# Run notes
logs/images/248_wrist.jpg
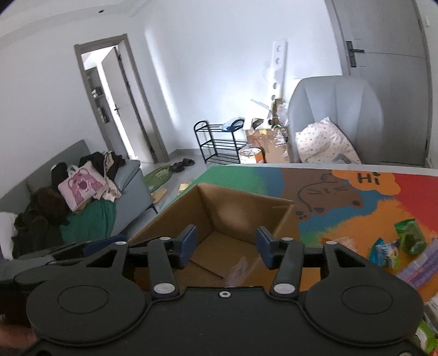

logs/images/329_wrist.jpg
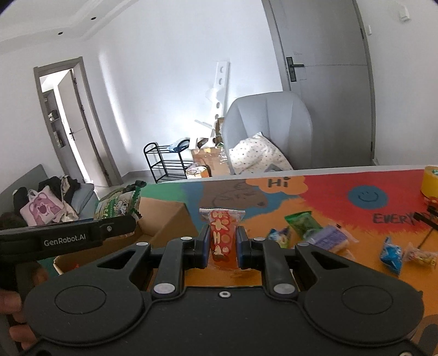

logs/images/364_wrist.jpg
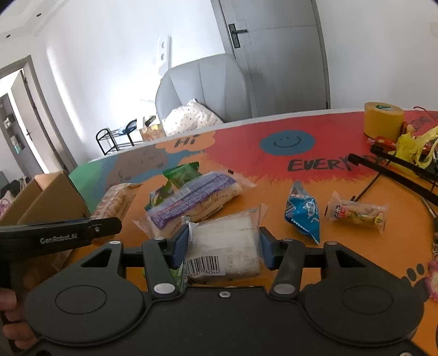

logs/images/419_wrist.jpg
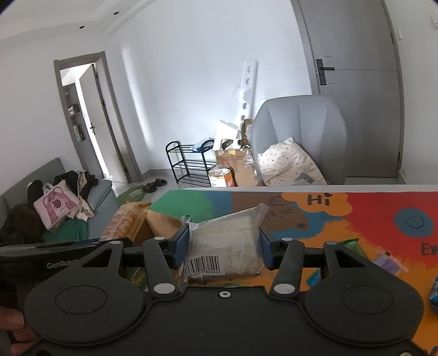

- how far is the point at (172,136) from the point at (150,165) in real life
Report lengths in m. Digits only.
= 0.73
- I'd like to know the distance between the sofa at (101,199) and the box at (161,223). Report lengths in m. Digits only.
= 1.46
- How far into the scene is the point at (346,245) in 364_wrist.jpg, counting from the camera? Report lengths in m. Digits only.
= 0.16
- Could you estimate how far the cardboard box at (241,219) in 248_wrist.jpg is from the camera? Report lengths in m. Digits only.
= 0.29
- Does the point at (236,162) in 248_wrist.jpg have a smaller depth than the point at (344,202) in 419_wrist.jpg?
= no
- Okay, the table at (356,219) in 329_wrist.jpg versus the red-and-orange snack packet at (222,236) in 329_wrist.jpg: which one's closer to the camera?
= red-and-orange snack packet
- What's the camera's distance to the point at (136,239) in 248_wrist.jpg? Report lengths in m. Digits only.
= 0.22
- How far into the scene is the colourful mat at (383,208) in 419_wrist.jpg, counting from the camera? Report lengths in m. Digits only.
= 0.32
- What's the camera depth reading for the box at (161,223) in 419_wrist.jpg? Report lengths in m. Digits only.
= 0.30
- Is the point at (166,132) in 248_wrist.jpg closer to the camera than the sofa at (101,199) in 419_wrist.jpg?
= no
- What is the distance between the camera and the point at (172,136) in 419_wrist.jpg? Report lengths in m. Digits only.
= 2.45
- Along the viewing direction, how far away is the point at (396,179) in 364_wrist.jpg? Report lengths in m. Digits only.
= 0.19
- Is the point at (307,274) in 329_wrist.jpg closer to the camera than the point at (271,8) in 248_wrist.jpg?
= yes
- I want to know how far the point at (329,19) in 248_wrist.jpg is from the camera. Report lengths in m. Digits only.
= 1.12
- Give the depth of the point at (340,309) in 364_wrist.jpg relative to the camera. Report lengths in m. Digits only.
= 0.04
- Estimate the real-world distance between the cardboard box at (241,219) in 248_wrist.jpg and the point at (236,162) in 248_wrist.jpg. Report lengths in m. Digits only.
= 1.99
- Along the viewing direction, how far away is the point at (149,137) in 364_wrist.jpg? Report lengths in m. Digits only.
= 1.78
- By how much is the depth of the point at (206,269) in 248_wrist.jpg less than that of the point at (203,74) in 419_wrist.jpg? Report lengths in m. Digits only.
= 1.62
